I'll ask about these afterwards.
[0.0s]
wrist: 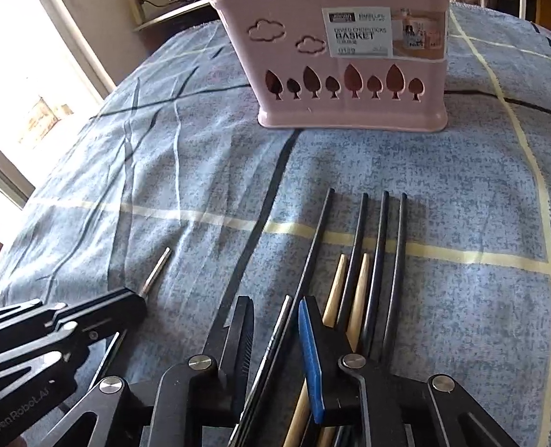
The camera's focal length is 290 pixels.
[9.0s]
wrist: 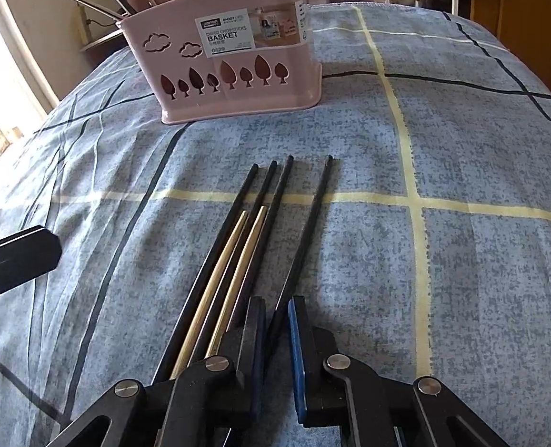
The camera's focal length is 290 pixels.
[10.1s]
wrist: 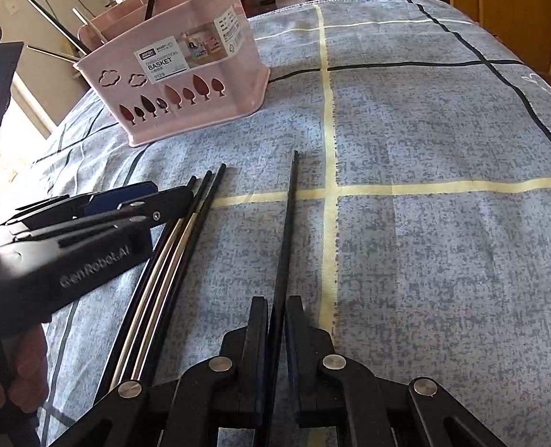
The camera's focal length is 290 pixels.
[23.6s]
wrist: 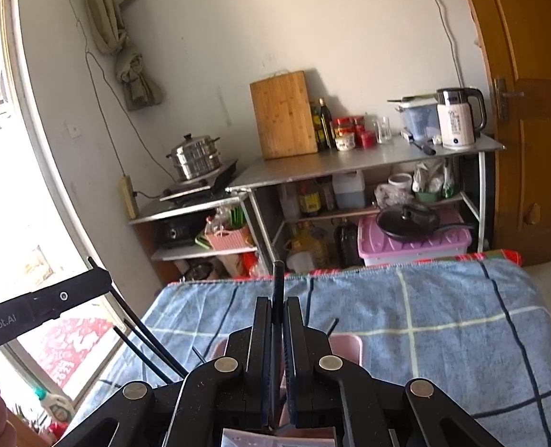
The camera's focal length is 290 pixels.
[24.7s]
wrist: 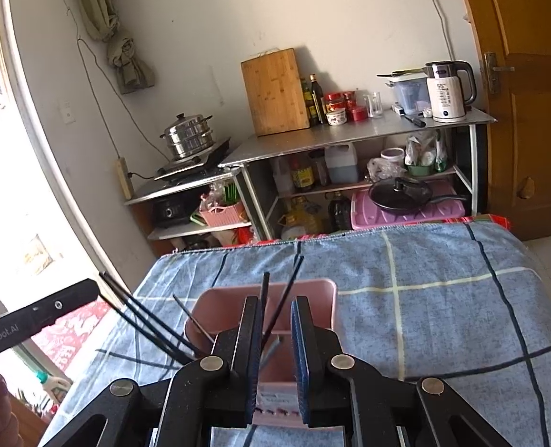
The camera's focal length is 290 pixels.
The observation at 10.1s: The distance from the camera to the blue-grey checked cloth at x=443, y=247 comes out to 12 centimeters.
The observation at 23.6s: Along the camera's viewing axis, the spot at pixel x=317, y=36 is 128 centimeters out.
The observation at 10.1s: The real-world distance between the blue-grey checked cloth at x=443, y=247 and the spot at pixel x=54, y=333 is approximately 25 centimeters.
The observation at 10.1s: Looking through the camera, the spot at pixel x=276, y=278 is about 13 centimeters away.
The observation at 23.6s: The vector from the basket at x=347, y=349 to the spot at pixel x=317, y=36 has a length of 151 centimeters.
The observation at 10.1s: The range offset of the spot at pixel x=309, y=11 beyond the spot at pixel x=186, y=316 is 25 centimeters.
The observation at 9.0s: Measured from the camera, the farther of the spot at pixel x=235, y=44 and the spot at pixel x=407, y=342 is the spot at pixel x=235, y=44.
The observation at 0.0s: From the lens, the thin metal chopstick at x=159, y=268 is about 17 centimeters away.
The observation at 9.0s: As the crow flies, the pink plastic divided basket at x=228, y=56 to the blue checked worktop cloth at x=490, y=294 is 22 centimeters.
